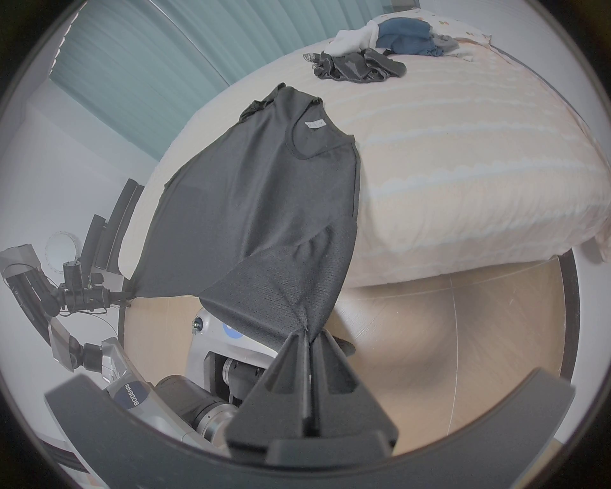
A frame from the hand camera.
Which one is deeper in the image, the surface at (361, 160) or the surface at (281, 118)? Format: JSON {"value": "surface at (281, 118)"}
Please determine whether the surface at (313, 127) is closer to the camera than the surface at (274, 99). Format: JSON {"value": true}
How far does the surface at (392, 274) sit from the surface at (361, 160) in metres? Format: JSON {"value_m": 0.176}
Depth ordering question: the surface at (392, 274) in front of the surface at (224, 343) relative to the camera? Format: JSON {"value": true}
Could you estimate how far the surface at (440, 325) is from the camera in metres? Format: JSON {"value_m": 0.401}
